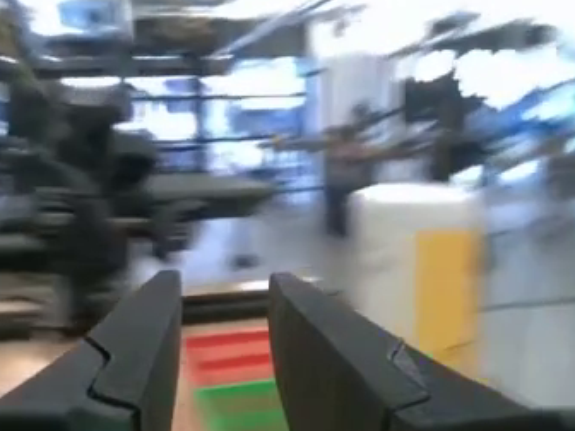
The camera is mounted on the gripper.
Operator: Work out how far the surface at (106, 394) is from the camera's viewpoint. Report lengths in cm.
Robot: 5.8 centimetres
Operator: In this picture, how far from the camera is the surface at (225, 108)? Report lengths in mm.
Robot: 4838 millimetres
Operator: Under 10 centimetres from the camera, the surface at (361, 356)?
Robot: Yes
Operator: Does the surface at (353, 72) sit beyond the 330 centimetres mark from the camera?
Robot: Yes
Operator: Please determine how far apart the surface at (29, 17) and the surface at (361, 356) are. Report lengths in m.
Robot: 4.865 metres
